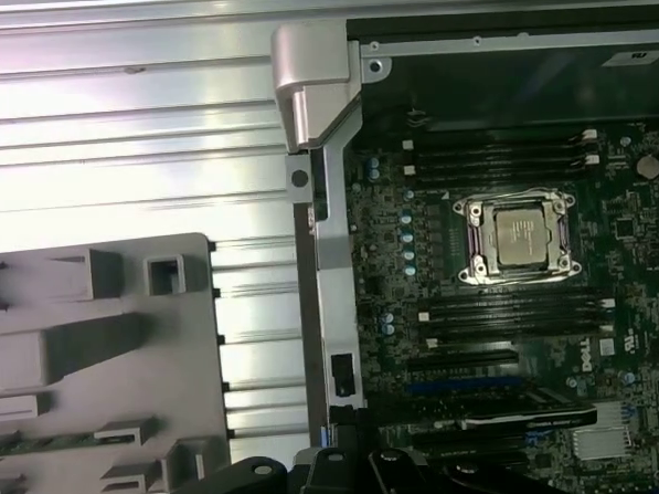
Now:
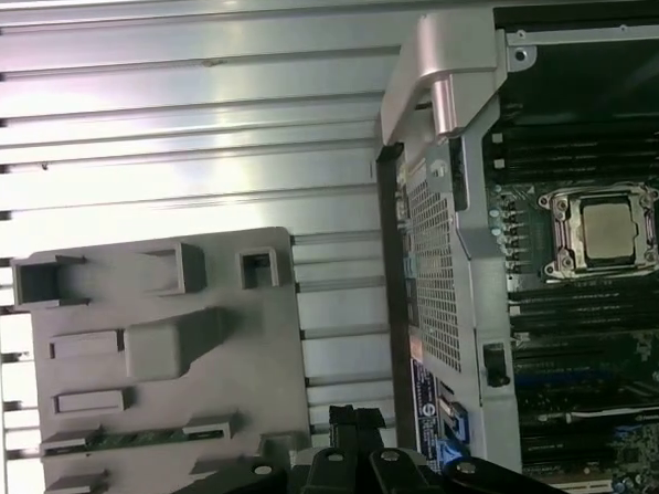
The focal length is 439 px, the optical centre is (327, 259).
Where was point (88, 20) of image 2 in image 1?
[9, 26]
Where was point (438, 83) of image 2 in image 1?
[297, 94]
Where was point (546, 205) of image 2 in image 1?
[461, 211]
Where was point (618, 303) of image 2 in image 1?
[532, 309]
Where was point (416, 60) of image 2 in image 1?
[275, 71]
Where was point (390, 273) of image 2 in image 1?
[302, 279]
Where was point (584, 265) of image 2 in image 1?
[497, 271]
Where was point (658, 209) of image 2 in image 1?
[573, 215]
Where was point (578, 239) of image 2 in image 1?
[491, 245]
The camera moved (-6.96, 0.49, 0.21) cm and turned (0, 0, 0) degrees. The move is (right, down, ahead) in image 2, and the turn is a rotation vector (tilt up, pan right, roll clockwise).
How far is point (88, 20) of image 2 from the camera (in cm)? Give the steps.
In image 1: (9, 26)
Lens distortion: small
Corrected for the turn = (9, 26) rotated by (0, 0, 0) degrees = (9, 26)
Shift in x = 9 - 88 = -79 px
Pixels from centre = 9 - 327 = -318 px
Depth = (focal length · move right - pixels from centre · move ahead) / shift = (439 · (-6.96) - (-318) · 0.21) / (-79) = (-3055.44 - (-66.78)) / (-79) = -2988.66 / (-79) = 37.8 cm
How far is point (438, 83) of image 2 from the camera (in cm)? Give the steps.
In image 1: (297, 94)
Lens distortion: small
Corrected for the turn = (297, 94) rotated by (0, 0, 0) degrees = (297, 94)
Shift in x = 297 - 438 = -141 px
Pixels from centre = 297 - 327 = -30 px
Depth = (focal length · move right - pixels from centre · move ahead) / shift = (439 · (-6.96) - (-30) · 0.21) / (-141) = (-3055.44 - (-6.3)) / (-141) = -3049.14 / (-141) = 21.6 cm
